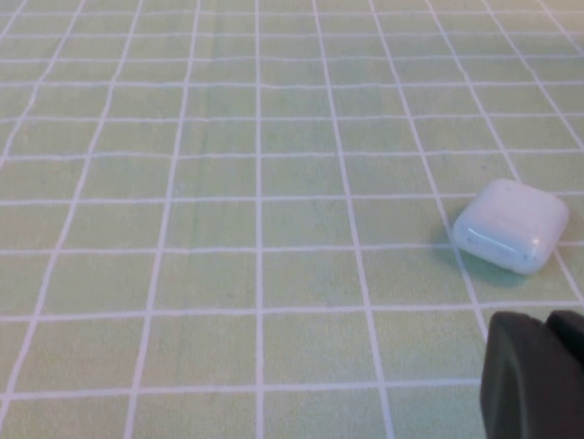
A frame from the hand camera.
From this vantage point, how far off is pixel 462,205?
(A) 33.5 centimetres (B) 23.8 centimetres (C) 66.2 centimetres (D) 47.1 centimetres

A

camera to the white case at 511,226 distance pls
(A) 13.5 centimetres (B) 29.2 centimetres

B

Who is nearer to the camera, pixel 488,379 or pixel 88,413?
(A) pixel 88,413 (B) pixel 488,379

B

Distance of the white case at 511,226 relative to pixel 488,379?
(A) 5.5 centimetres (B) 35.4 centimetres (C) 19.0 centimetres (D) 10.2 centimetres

C

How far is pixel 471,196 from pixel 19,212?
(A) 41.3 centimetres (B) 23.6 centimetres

B

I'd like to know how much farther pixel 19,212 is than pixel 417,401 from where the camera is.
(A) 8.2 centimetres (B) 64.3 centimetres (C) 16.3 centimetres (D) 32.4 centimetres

A

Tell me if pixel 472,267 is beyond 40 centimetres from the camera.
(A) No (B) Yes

A

